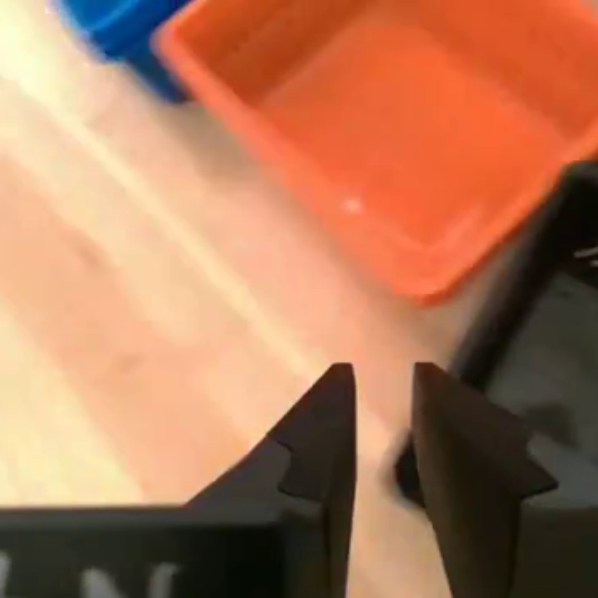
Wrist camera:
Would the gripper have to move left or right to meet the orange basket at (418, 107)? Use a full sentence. To grasp the orange basket at (418, 107), the jaws have to slide right.
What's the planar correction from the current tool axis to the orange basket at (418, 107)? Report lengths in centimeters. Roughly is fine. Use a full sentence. To line the gripper up with the orange basket at (418, 107) in its own frame, it should move 3 centimeters right and 5 centimeters up.
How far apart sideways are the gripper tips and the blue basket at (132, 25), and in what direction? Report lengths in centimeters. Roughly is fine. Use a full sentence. Lining my fingers up with the blue basket at (132, 25) takes a sideways move of 10 centimeters left.
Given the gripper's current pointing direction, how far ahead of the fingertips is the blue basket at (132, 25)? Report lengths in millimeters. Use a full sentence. In the gripper's forward direction, the gap from the tips to the blue basket at (132, 25) measures 177 millimeters.
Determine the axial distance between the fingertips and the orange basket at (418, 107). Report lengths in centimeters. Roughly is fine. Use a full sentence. For the fingertips to be even with the orange basket at (418, 107), the arm must advance 18 centimeters.
